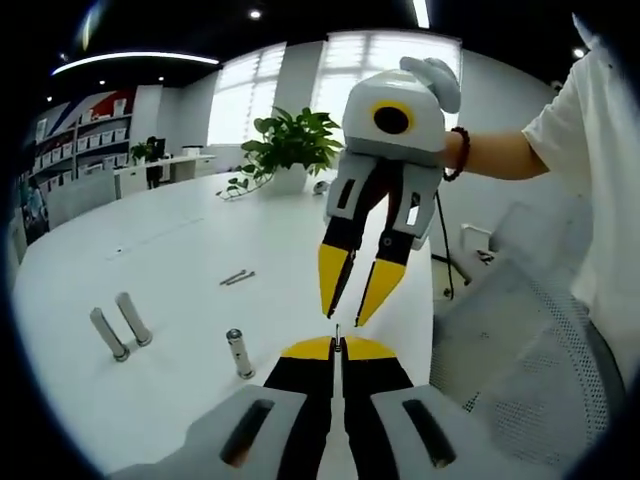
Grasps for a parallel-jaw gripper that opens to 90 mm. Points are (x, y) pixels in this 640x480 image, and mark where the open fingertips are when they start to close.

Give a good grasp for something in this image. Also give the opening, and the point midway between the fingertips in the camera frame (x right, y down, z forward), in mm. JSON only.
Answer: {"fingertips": [[221, 358], [258, 350]], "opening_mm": 36, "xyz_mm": [-82, 97, 154]}

